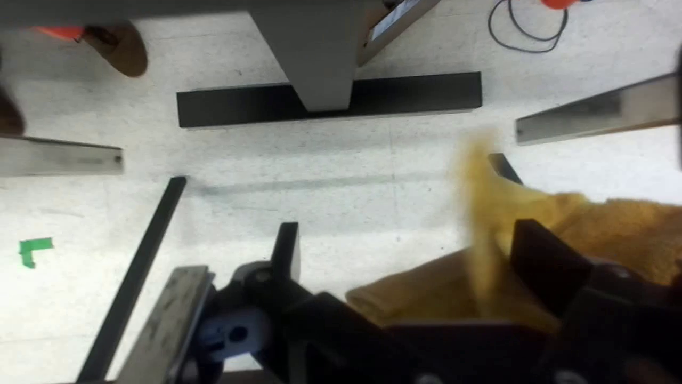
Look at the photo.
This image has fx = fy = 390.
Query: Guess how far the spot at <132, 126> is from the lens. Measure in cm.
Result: around 81.0 cm
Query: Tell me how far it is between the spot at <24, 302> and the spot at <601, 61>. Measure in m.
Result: around 1.299 m
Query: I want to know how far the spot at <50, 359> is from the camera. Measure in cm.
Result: around 85.4 cm
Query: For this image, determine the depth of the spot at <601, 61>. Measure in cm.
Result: around 77.1 cm
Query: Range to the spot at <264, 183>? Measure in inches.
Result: around 31.8 in
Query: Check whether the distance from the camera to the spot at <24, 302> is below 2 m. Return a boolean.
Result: true
